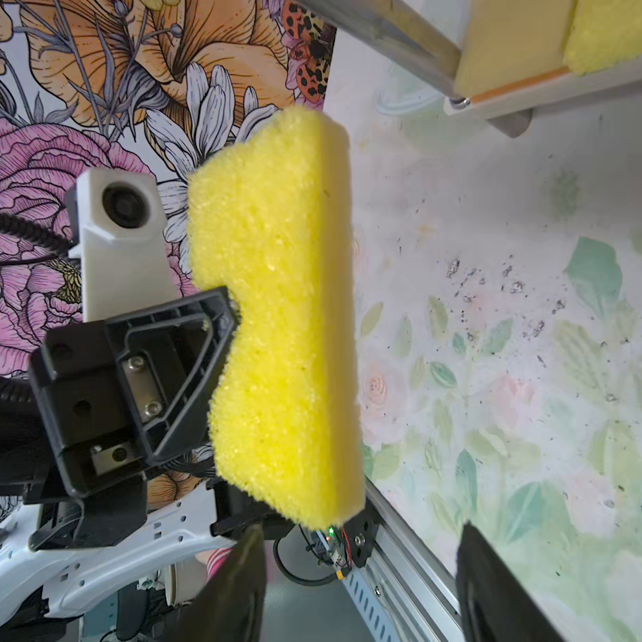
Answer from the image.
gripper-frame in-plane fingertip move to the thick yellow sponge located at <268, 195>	left by 30mm and up by 74mm
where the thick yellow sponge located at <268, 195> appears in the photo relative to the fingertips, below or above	above
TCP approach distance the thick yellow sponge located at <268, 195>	55mm
